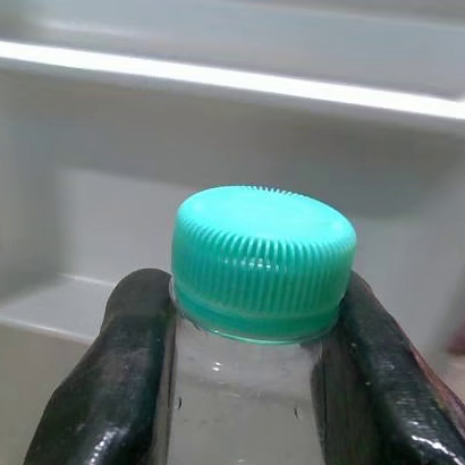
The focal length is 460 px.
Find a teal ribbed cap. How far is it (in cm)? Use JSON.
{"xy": [260, 262], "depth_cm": 6.7}
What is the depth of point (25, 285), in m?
0.39
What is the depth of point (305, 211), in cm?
8.1
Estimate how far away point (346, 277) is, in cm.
7.6
